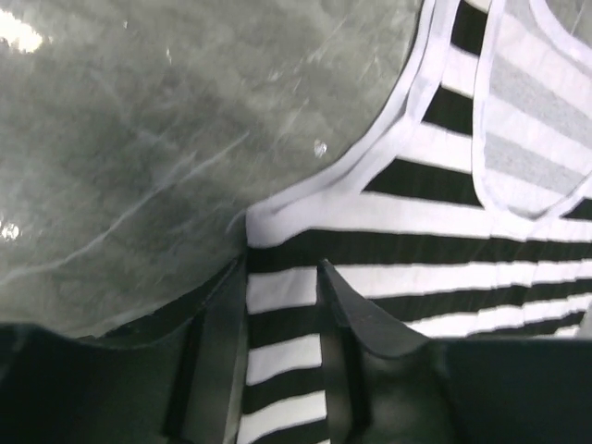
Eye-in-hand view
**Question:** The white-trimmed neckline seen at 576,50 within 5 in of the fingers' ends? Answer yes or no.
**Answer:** No

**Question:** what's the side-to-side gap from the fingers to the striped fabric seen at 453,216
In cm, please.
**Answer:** That's 10.1 cm to the right.

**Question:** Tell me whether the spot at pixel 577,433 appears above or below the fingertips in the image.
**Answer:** In the image, the spot at pixel 577,433 is below the fingertips.

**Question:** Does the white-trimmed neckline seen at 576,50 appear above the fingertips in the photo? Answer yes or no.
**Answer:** Yes.

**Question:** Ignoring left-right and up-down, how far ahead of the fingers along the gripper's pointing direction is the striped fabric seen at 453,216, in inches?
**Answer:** It's 2.4 in.

